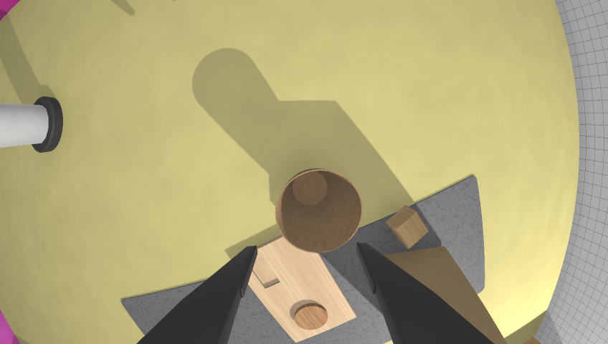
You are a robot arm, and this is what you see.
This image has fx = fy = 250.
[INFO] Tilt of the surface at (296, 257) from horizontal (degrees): 0
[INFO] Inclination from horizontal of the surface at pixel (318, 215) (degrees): 81
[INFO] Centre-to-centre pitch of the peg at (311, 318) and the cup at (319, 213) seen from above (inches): 7.0
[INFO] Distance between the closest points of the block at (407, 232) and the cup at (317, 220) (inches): 3.1
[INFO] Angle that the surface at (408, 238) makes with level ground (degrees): 0
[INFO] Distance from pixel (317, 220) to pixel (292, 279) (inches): 3.9
